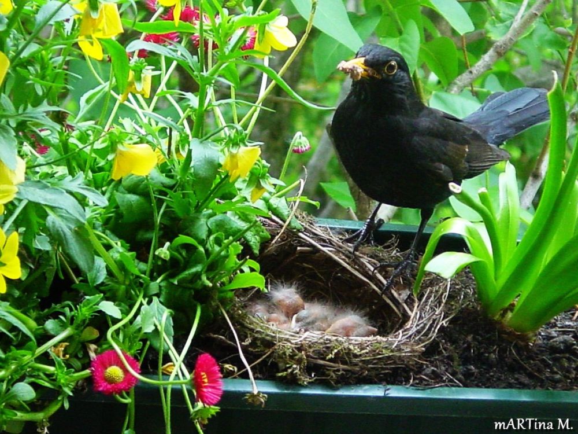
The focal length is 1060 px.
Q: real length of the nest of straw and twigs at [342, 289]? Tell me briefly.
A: around 14.5 centimeters
